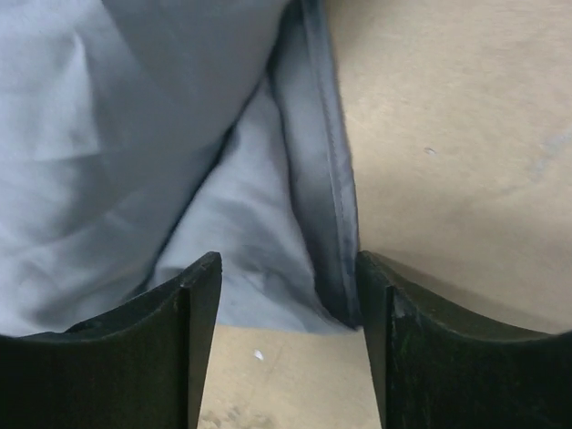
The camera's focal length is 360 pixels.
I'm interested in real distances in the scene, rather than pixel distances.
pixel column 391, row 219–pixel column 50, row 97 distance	4.7 inches
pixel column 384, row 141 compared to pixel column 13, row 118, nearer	pixel column 13, row 118
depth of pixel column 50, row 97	3.8 inches
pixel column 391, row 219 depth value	5.6 inches
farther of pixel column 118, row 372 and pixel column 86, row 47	pixel column 86, row 47
